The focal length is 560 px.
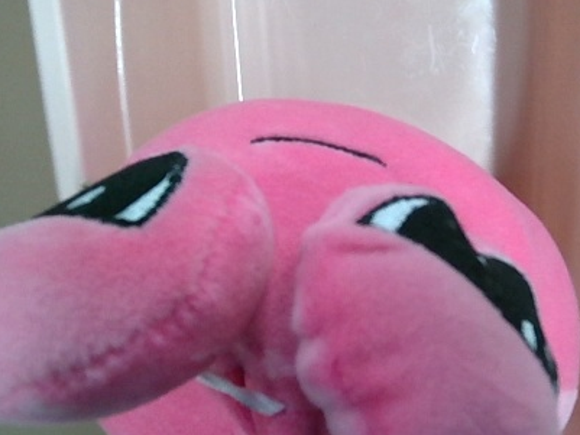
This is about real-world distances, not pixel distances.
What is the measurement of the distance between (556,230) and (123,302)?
26.4 cm

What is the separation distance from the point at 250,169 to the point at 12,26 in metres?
0.312

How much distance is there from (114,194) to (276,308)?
0.036 m

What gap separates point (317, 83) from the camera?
0.338 m

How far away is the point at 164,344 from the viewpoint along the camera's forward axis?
0.303 feet

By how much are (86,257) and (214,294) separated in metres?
0.022

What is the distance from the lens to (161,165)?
0.111m

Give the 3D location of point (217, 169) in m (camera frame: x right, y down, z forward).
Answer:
(-0.014, -0.009, 0.109)

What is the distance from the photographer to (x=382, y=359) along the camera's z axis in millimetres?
88

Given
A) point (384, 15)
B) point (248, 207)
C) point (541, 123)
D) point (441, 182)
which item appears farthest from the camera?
point (384, 15)

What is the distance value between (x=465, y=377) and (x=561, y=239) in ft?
0.763

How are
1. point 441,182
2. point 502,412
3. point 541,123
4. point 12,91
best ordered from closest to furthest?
1. point 502,412
2. point 441,182
3. point 541,123
4. point 12,91

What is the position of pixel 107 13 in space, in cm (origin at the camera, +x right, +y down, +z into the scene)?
(-8.0, -9.0, 26.1)

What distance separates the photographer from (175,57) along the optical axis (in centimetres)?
31.4

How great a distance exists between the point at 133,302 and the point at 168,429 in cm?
7.1

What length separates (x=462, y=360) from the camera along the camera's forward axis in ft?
0.278

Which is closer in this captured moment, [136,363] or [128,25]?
[136,363]

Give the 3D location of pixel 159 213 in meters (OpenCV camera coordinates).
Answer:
(-0.022, -0.001, 0.100)

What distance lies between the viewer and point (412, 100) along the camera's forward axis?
32.9cm

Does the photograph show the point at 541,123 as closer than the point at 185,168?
No

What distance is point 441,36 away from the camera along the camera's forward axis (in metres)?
0.320

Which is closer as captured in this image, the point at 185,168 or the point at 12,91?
the point at 185,168

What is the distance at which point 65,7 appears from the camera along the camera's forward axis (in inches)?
9.27
